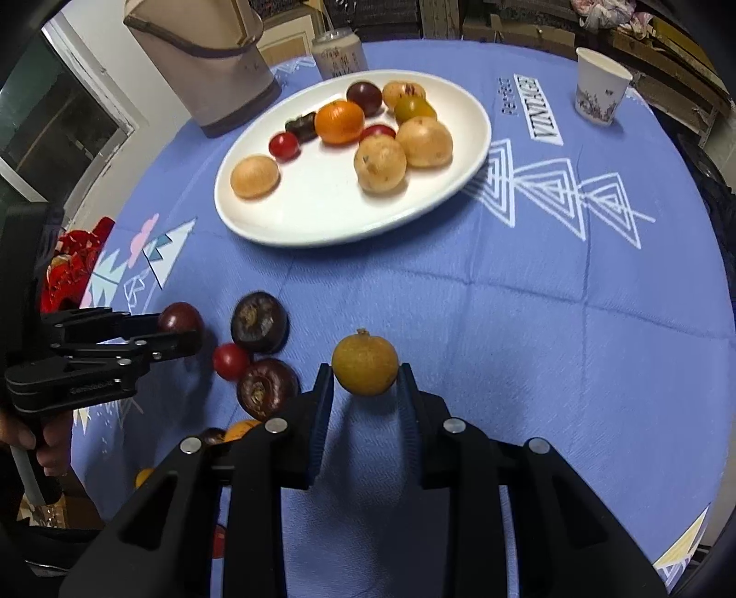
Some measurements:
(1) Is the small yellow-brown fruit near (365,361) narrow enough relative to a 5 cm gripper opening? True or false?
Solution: true
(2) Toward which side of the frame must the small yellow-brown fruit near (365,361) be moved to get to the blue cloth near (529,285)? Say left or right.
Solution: right
